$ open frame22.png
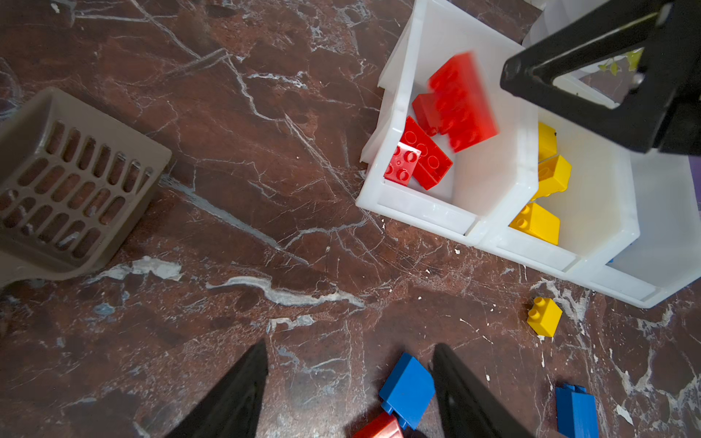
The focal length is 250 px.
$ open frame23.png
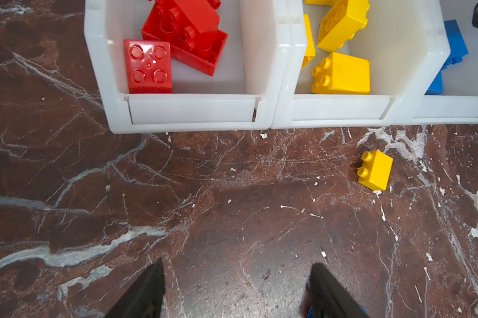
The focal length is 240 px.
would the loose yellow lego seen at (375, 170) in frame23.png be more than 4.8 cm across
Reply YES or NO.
NO.

